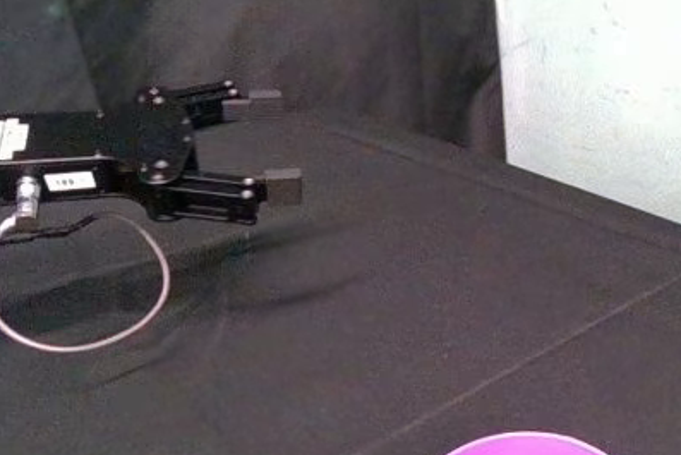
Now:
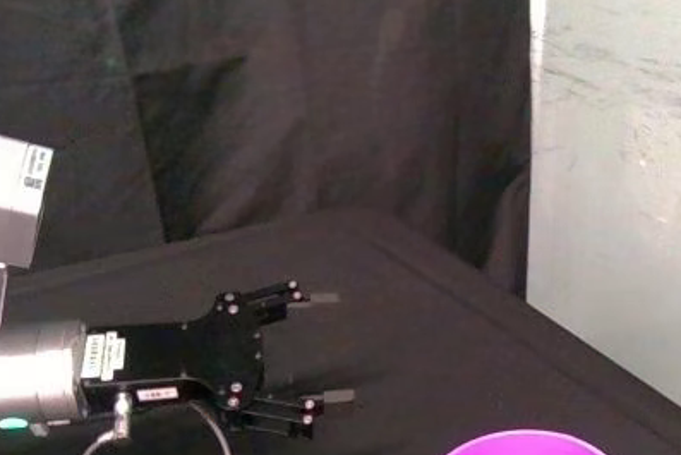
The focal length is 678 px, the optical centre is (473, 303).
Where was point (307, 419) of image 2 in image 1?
[247, 195]
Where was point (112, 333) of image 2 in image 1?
[13, 120]
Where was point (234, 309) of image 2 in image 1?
[158, 100]
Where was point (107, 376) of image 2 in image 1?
[5, 156]
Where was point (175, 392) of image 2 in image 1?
[91, 179]
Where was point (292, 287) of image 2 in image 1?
[228, 85]
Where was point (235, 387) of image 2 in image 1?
[160, 164]
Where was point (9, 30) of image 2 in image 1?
out of view
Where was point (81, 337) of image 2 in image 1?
out of view
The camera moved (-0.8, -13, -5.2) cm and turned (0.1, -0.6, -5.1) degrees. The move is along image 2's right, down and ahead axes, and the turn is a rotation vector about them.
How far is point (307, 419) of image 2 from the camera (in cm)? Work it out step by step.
In image 1: (247, 195)
Lens distortion: small
Without the rotation = (247, 195) rotated by (-0.1, 0.6, 5.1) degrees = (265, 177)
Shift in y = 177 − 419 = -242 px
Pixels from centre = 177 − 303 = -126 px
Depth = (focal length × move down − pixels from centre × move ahead) ÷ shift = (678 × (-13) − (-126) × (-5.2)) ÷ (-242) = (-8814 − 655.2) ÷ (-242) = -9469.2 ÷ (-242) = 39.1 cm
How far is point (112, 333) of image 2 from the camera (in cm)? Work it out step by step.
In image 1: (13, 120)
Lens distortion: small
Without the rotation = (13, 120) rotated by (-0.1, 0.6, 5.1) degrees = (41, 83)
Shift in y = 83 − 333 = -250 px
Pixels from centre = 83 − 303 = -220 px
Depth = (focal length × move down − pixels from centre × move ahead) ÷ shift = (678 × (-13) − (-220) × (-5.2)) ÷ (-250) = (-8814 − 1144) ÷ (-250) = -9958 ÷ (-250) = 39.8 cm
